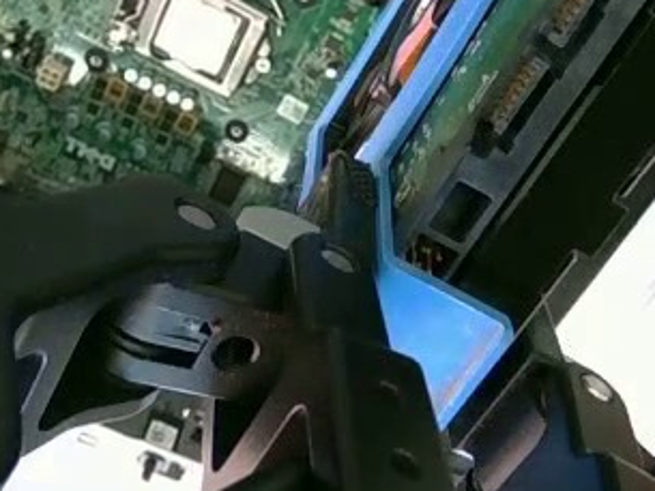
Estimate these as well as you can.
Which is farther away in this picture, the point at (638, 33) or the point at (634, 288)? The point at (634, 288).
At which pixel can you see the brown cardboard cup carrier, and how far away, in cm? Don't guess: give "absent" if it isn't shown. absent
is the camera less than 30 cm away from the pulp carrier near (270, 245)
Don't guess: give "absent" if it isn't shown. absent
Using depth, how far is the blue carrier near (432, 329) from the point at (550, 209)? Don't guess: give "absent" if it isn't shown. About 2.9 cm.
